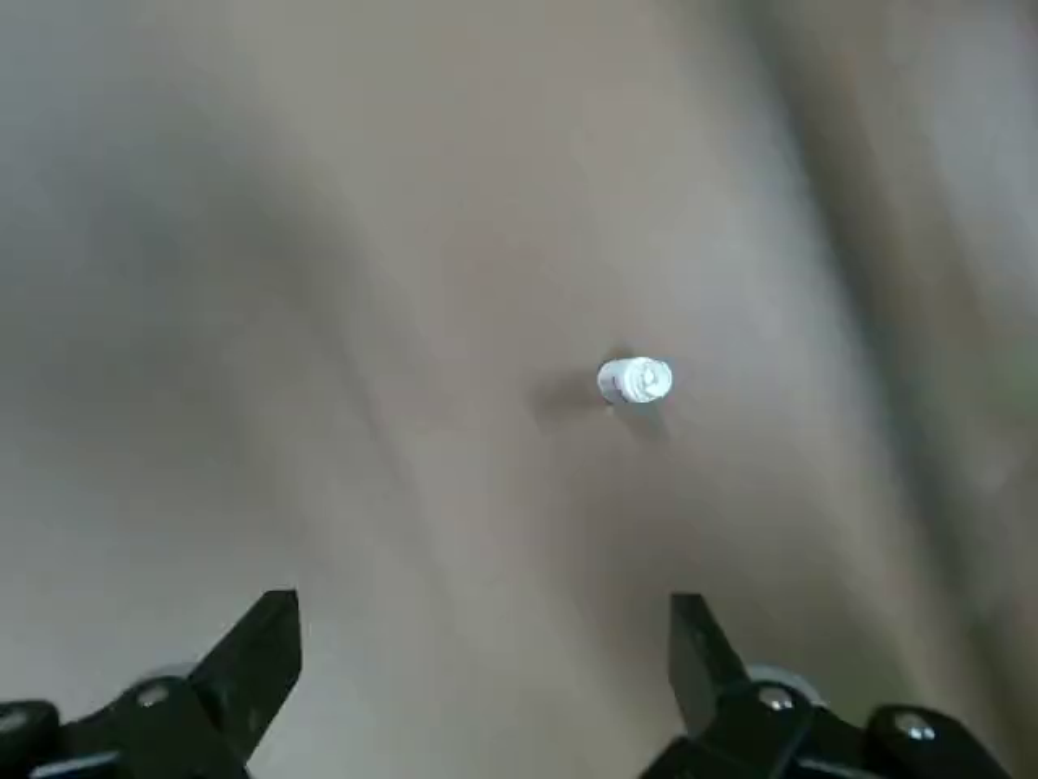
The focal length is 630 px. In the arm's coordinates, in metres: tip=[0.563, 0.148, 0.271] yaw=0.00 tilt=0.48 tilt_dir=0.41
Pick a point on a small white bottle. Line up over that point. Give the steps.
Small white bottle: at (639, 380)
Going straight down, the gripper lands at: (330, 499)
Error right in the picture ≈ 0.205 m
Error up in the picture ≈ 0.080 m
Picture right, in the arm's axes = (cos(yaw), sin(yaw)) = (cos(0.00), sin(0.00)) = (1.000, 0.000)
Picture up, in the arm's axes = (-sin(yaw), cos(yaw)) = (0.000, 1.000)
Move = error right * picture right + error up * picture up = 0.205 * (1.000, 0.000) + 0.080 * (0.000, 1.000) = (0.205, 0.080) m
Goal = tip + move = (0.563, 0.148) + (0.205, 0.080) = (0.768, 0.228) m
Distance to move = sqrt(0.205^2 + 0.080^2) = 0.220 m
Lined up before moving (within 0.02 m)? 0.220 >= 0.02, so no
